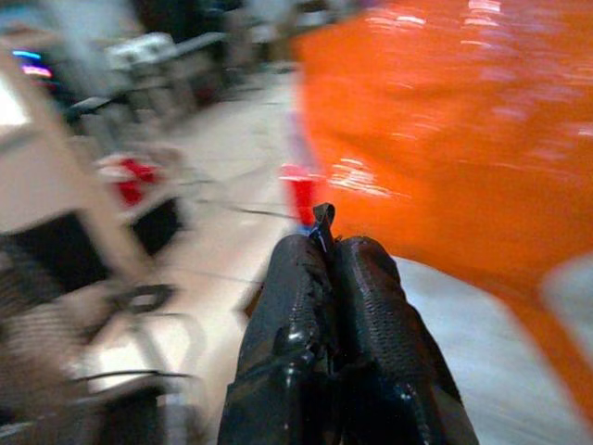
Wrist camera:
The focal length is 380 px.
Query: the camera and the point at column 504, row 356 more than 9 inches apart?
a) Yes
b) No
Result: b
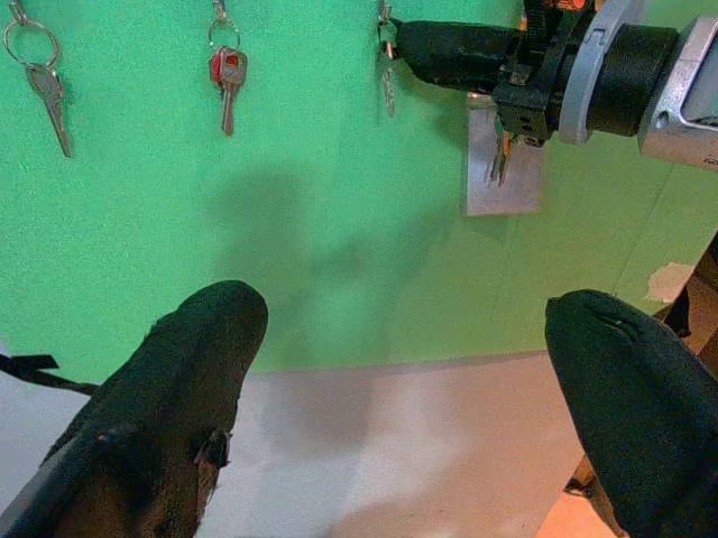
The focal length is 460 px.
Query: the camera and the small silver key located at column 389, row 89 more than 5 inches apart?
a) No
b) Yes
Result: b
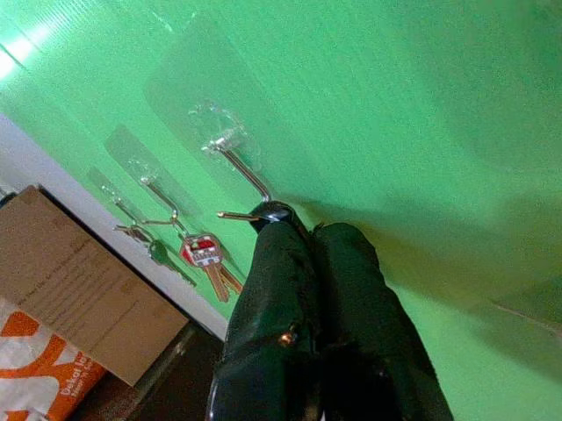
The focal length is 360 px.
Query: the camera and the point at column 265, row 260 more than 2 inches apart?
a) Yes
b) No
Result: a
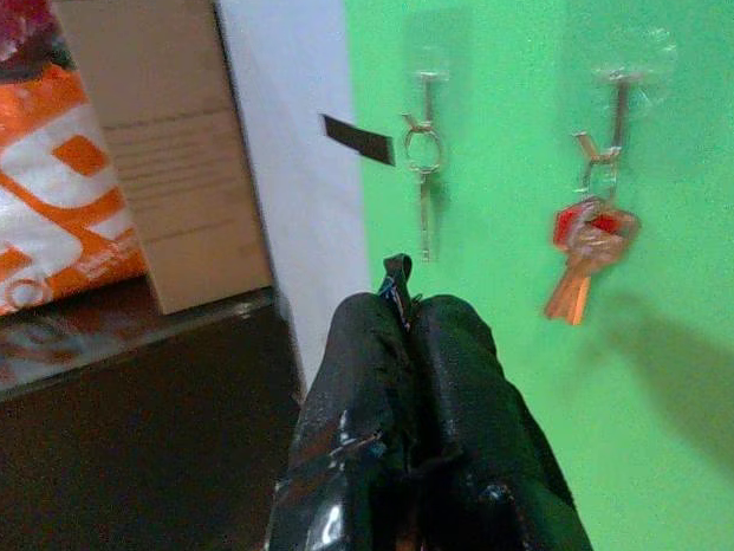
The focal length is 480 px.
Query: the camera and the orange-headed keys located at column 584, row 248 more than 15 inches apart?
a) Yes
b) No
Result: b
